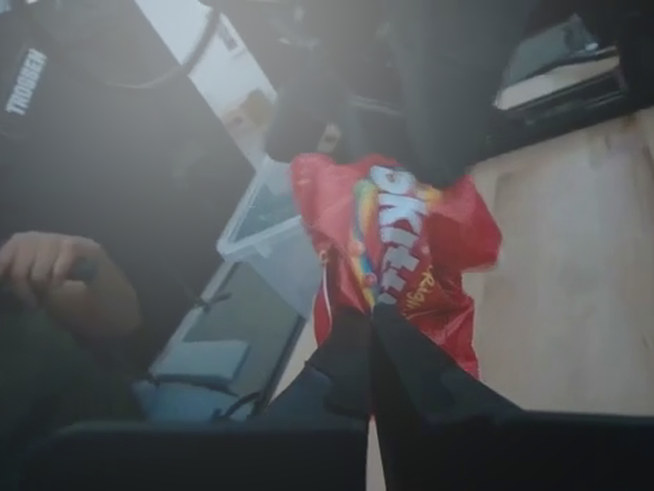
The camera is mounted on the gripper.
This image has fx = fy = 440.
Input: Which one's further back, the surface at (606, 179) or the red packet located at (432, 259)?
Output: surface at (606, 179)
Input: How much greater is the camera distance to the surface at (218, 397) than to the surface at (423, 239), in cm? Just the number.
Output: 72.6
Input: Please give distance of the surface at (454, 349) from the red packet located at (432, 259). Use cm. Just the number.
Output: 2.4
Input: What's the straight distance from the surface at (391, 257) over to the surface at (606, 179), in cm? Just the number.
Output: 39.2
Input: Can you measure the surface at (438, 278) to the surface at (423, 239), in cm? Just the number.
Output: 1.3
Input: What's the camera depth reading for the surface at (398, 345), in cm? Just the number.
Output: 8.1
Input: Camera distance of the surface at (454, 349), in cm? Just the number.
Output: 11.6
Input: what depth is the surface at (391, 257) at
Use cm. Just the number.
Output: 10.4
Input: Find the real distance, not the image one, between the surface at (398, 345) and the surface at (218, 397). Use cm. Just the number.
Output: 82.8
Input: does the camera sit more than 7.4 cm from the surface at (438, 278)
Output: Yes.
